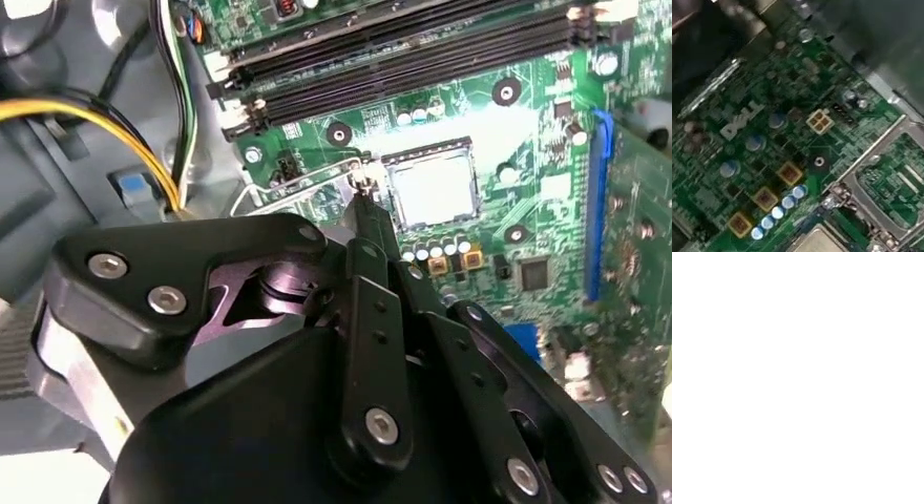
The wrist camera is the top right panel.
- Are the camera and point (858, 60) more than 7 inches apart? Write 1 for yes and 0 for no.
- 1
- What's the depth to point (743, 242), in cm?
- Depth: 22.3 centimetres.
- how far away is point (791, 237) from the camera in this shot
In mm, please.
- Roughly 217 millimetres from the viewpoint.
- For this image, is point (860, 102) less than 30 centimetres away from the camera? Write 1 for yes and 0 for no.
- 1
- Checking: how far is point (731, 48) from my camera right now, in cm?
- Estimated at 17.6 centimetres.
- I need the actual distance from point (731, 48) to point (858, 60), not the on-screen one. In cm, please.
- I'd say 8.2 centimetres.
